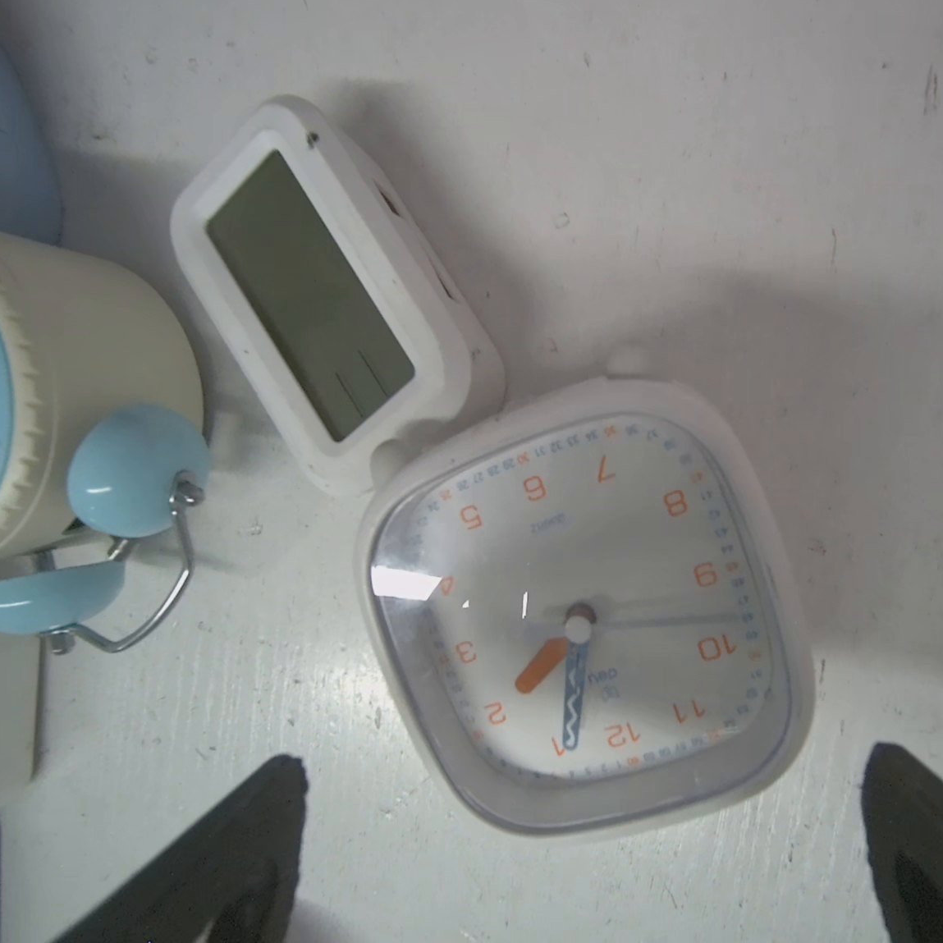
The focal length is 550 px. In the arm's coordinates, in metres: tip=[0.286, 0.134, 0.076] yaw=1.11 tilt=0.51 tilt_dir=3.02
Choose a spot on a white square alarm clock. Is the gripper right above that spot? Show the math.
White square alarm clock: at (582, 616)
Going straight down, the gripper lands at: (558, 701)
Gap right in the image ≈ 0.006 m
Gap up in the image ≈ 0.020 m
Image right, in the arm's axes = (cos(yaw), sin(yaw)) = (cos(1.11), sin(1.11)) = (0.445, 0.896)
Image up, in the arm's axes = (-sin(yaw), cos(yaw)) = (-0.896, 0.445)
Move = gap right · image right + gap up · image up = 0.006 · (0.445, 0.896) + 0.020 · (-0.896, 0.445) = (-0.015, 0.014) m
Goal = tip + move = (0.286, 0.134) + (-0.015, 0.014) = (0.271, 0.148) m
Distance to move = √((-0.015)² + 0.014²) = 0.021 m
Lined up (within 0.02 m)? 0.021 ≥ 0.02, so no
